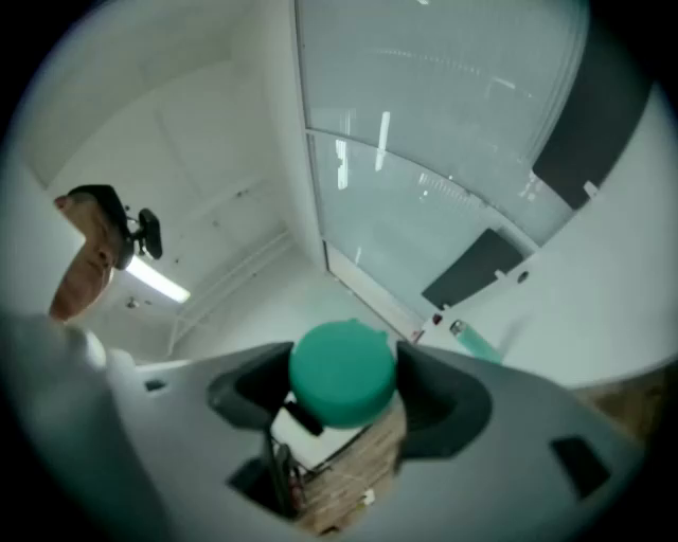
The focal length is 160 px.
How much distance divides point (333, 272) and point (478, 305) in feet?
7.813

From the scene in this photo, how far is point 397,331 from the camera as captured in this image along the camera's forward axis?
2.370 m

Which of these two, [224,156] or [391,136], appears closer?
[391,136]

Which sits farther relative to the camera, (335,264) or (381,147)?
(335,264)

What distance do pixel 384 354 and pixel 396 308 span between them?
117.99 inches

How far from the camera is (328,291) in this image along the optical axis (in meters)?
2.744

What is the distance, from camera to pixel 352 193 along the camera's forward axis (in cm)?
118.0

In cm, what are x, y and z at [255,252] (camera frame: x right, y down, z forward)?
(-167.2, -27.5, 288.0)

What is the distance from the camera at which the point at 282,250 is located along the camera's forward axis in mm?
3301

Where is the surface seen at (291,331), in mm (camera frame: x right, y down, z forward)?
(-869, 1144, 2601)

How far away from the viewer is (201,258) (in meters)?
2.199

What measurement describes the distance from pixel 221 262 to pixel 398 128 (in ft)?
10.521

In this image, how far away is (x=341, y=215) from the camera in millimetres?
1478

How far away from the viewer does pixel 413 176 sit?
738 millimetres

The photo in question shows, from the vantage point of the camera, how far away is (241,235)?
100.54 inches

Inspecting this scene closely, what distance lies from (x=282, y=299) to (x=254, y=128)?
276.9 cm

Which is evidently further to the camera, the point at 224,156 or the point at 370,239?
the point at 224,156

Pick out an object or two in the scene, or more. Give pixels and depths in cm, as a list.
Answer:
- round green lid (345,369): 7.1 cm
- cup (474,339): 37.1 cm
